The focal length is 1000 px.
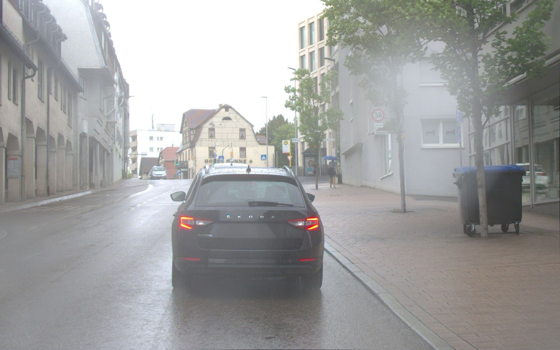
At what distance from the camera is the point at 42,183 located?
4599cm

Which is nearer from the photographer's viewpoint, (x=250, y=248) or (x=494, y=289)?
(x=250, y=248)

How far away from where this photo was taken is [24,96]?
41.8 m

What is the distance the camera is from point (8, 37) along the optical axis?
36431 millimetres

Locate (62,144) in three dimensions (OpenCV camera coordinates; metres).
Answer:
(-11.44, -1.44, 52.93)

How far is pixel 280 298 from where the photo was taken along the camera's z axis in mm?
10720

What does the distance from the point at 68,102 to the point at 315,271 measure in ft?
150

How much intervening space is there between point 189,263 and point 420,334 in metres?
2.86

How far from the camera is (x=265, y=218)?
10.7 meters

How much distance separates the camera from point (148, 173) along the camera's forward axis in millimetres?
10744

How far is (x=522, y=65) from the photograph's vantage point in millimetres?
18721

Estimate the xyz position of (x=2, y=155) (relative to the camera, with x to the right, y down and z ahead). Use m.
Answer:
(-10.68, -0.63, 38.73)

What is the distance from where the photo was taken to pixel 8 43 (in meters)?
38.2

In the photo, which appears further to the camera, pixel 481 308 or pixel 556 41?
pixel 556 41

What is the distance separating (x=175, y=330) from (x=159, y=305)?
158cm

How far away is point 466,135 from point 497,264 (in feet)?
72.0

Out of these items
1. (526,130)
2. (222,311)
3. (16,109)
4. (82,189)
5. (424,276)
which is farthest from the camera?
(82,189)

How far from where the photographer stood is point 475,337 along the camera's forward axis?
8794 millimetres

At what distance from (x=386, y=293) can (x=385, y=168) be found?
1575 inches

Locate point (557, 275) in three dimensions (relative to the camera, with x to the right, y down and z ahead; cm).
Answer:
(355, 131, 1270)

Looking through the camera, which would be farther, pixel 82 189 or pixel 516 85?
pixel 82 189

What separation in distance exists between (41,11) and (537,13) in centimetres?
3330

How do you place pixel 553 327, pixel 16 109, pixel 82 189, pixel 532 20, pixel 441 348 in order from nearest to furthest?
pixel 441 348 < pixel 553 327 < pixel 532 20 < pixel 16 109 < pixel 82 189
